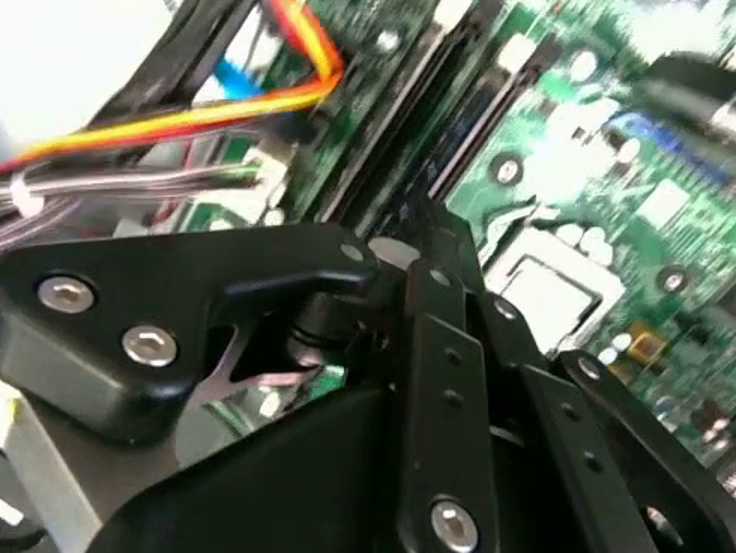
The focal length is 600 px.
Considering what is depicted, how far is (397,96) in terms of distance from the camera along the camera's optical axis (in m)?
0.172

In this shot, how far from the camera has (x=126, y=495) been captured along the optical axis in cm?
6.9

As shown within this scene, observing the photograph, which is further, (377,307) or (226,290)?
(377,307)

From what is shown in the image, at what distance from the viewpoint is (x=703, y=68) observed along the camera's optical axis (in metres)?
0.128

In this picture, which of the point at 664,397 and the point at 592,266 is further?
the point at 664,397

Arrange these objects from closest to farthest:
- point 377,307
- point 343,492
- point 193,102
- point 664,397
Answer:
point 343,492 → point 377,307 → point 193,102 → point 664,397

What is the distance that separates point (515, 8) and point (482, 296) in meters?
0.091

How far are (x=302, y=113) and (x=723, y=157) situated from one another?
103mm

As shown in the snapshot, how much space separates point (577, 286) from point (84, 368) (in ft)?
0.571

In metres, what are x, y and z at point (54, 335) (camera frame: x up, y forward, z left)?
(-0.007, 0.070, 0.036)

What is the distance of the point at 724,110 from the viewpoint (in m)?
0.118

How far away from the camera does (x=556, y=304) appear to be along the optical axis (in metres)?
0.209

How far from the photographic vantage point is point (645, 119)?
0.168 m

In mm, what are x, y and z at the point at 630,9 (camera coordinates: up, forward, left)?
(78, 170, -77)

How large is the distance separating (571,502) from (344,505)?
3.0 centimetres

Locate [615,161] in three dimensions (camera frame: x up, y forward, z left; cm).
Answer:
(3.7, 19.0, -8.0)

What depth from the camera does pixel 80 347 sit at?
0.230 feet

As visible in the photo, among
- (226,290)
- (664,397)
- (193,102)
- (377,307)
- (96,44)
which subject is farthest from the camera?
(664,397)

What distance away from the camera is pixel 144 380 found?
0.231 ft

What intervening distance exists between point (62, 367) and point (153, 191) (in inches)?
3.48

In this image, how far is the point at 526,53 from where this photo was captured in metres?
0.159

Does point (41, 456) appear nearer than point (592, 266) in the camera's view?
Yes
